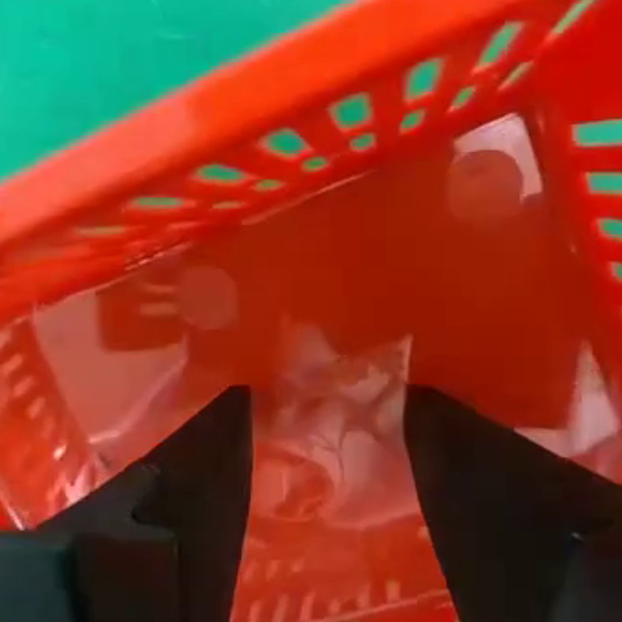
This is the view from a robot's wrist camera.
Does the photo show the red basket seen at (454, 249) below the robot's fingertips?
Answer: No
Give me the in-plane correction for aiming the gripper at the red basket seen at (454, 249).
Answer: Right 2.2 cm, then up 2.8 cm
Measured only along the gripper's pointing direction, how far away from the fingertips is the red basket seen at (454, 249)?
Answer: 0.7 cm
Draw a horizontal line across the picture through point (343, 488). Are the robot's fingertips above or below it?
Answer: Above
